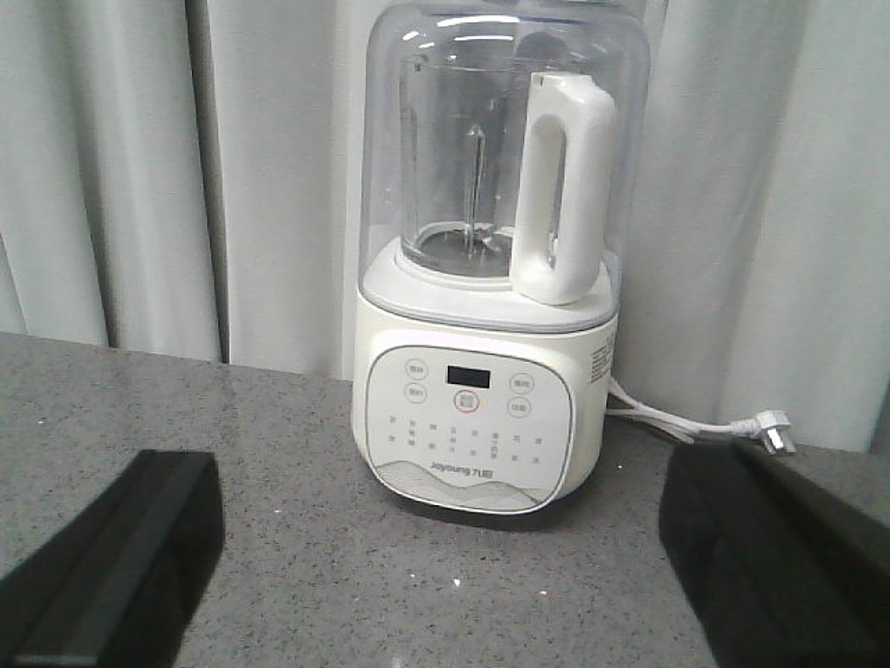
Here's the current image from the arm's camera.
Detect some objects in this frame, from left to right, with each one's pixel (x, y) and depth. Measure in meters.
1. gray curtain: [182, 178], 0.663 m
2. white blender: [491, 452], 0.488 m
3. white power plug: [772, 427], 0.622 m

